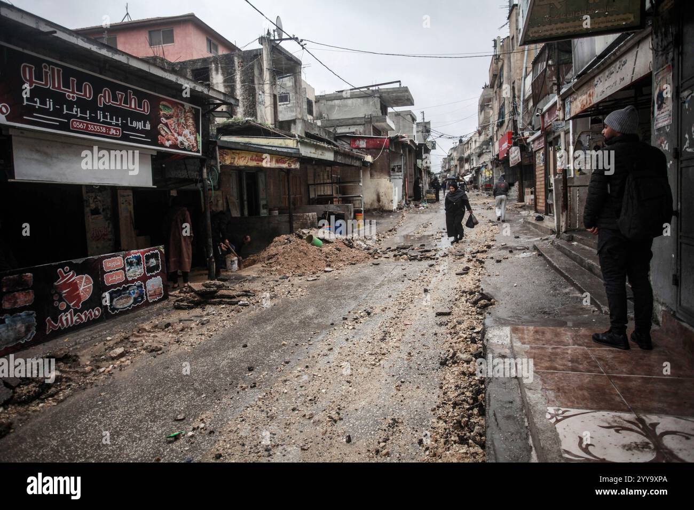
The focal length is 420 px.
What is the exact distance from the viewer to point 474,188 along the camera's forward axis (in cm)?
6562

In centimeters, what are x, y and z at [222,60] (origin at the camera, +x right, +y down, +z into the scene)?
(-656, -1031, 2233)

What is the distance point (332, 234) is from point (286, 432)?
10.1m

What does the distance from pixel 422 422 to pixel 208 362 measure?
273cm

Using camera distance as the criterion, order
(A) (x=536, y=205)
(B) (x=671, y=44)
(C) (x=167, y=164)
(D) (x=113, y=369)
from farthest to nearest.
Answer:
(A) (x=536, y=205) → (C) (x=167, y=164) → (D) (x=113, y=369) → (B) (x=671, y=44)

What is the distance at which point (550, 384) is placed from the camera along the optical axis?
3125mm

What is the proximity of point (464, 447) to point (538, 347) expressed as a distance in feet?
4.99

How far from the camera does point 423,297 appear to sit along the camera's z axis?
720cm

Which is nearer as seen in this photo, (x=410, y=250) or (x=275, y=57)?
(x=410, y=250)

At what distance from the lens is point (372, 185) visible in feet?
84.8

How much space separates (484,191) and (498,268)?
4375 centimetres

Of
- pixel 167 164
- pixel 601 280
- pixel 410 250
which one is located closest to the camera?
pixel 601 280

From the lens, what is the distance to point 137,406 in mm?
3955

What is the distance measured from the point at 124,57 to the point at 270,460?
7.07m

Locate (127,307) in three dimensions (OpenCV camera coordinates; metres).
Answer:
(-3.67, 0.87, 7.07)

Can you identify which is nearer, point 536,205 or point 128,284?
point 128,284

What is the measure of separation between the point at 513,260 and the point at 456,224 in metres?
3.67

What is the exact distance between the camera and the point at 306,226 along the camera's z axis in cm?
1364

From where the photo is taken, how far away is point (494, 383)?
3.43 metres

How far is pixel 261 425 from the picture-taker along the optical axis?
3391 mm

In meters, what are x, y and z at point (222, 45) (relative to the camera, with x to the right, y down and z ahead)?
(-10.72, -18.14, 36.50)

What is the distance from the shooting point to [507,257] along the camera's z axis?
31.2 feet

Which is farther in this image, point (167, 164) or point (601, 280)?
point (167, 164)
